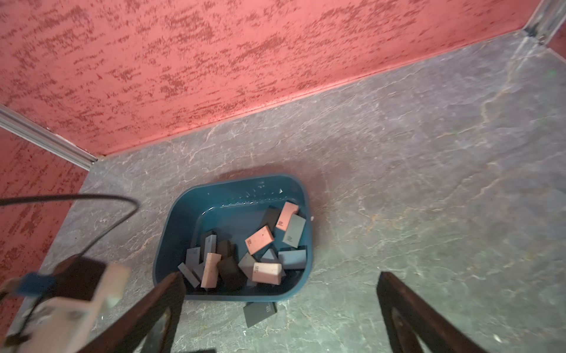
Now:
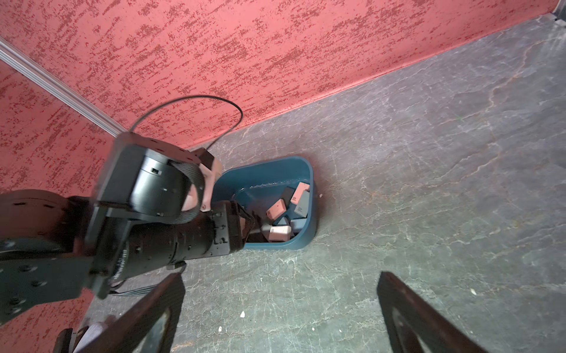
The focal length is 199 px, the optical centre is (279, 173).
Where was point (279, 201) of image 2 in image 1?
[265, 229]
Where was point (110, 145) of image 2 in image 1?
[6, 146]
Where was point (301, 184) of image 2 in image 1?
[287, 203]
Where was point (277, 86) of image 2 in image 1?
[250, 79]
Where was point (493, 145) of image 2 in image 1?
[493, 165]
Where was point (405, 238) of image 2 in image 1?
[415, 273]
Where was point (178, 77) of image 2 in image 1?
[113, 57]
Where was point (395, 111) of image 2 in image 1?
[387, 119]
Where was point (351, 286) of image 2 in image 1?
[360, 338]
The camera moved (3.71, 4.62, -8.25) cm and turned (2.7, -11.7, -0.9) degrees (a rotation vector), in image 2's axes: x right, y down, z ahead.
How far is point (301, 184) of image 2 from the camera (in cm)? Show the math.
In image 1: (287, 203)
Lens distortion: small
Corrected for the turn = (287, 203) rotated by (-2.7, 11.7, 0.9) degrees = (328, 214)
Shift in y = 214 - 184 = 30 px
Pixels from centre = 214 - 173 = 41 px
Depth = (focal length * move down - pixels from centre * move ahead) / shift = (199 * 4.62 - 41 * (-8.25)) / 30 = (919.38 - (-338.25)) / 30 = 1257.63 / 30 = 41.9 cm
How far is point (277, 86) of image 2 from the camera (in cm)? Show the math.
In image 1: (250, 79)
Lens distortion: small, but non-square pixels can throw off triangulation
Depth by eye ≈ 55.8 cm
